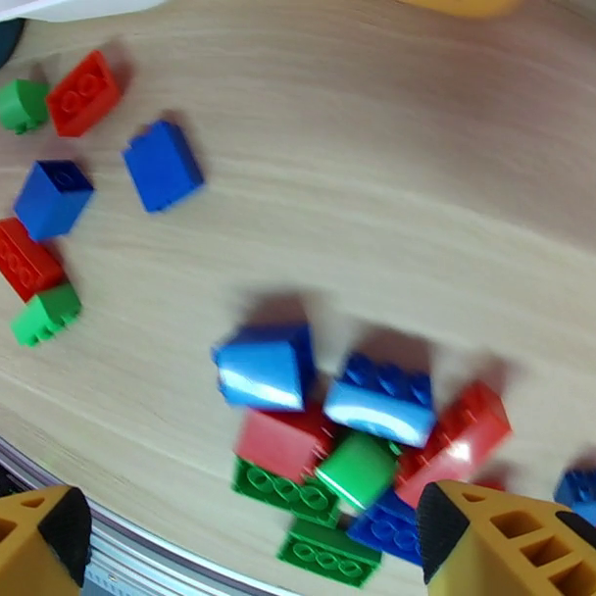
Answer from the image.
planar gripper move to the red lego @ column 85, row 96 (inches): 3.8 left, 4.0 up
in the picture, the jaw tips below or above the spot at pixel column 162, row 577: above
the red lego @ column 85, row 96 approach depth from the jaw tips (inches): 6.9
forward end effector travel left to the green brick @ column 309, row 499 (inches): 3.2
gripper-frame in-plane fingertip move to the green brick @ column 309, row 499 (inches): 1.2 right, 4.2 down
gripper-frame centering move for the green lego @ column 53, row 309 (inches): 5.0 left, 1.1 down
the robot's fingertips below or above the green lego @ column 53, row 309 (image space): below
